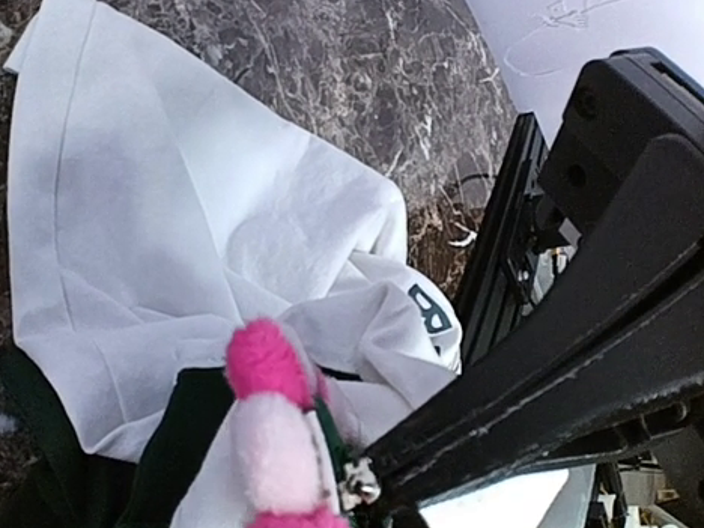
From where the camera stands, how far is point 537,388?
2.78 inches

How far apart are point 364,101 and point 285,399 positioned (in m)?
0.303

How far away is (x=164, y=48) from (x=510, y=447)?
0.198m

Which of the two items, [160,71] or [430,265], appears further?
[430,265]

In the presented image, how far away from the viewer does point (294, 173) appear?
25.5cm

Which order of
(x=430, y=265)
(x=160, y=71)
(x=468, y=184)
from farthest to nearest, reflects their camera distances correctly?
1. (x=468, y=184)
2. (x=430, y=265)
3. (x=160, y=71)

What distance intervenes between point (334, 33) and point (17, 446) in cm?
30.1

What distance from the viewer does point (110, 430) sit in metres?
0.139

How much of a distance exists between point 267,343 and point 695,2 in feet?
2.265

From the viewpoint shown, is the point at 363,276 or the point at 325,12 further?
the point at 325,12

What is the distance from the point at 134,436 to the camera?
14.3cm

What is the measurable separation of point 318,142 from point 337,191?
0.114ft

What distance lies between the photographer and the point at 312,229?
0.779ft

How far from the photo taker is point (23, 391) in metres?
0.134

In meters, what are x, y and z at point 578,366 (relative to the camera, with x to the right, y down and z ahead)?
(0.033, 0.015, 0.070)

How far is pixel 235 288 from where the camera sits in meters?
0.210

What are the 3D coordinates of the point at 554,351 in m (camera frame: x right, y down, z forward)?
(0.030, 0.013, 0.071)

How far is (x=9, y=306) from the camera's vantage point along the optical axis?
0.486ft

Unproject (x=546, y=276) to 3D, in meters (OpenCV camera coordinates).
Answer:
(0.227, 0.014, 0.574)

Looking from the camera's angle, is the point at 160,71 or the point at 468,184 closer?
the point at 160,71

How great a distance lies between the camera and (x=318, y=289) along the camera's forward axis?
0.746ft

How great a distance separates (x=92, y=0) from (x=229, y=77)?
8.9 centimetres

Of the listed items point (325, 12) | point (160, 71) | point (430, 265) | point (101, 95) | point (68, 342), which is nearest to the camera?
point (68, 342)
